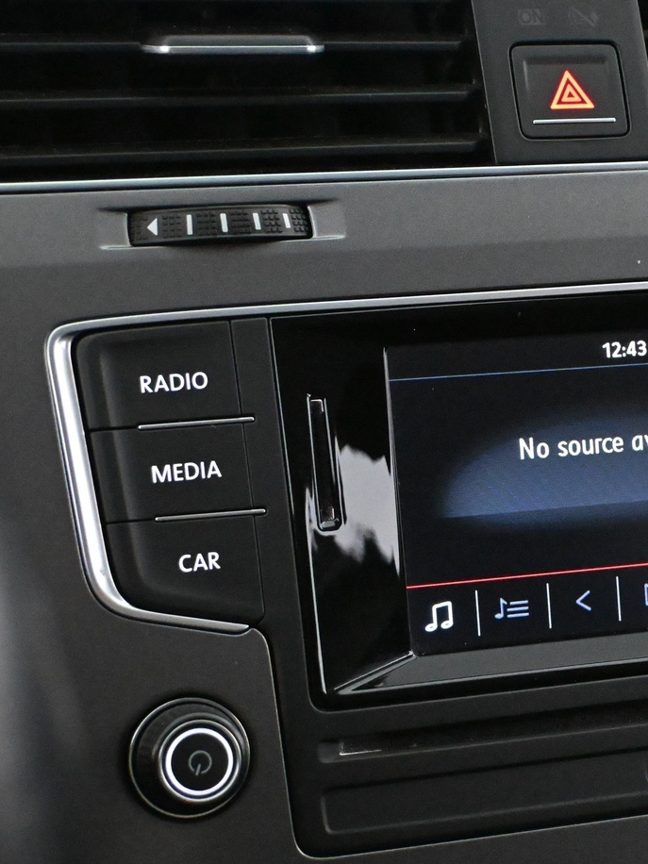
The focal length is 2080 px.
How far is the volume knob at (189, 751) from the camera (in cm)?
41.0
